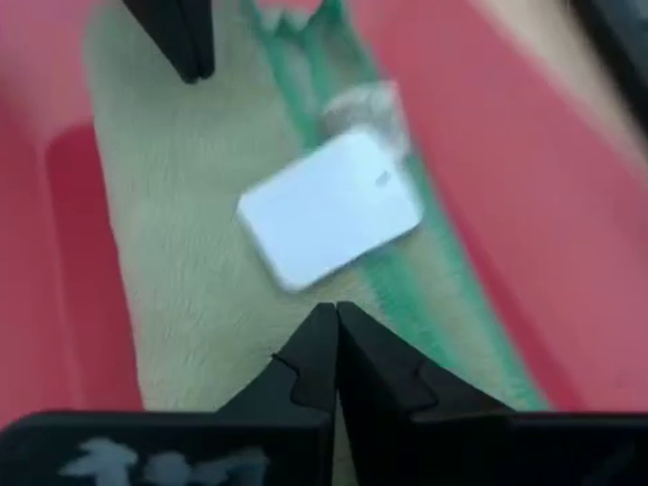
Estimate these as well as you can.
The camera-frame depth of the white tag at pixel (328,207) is 12.5 centimeters.
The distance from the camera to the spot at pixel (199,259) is 11.8 centimeters.
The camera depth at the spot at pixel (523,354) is 17.1 centimeters.
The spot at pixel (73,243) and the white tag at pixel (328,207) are 11.4 centimeters apart.
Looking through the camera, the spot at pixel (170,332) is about 10.9 centimeters away.
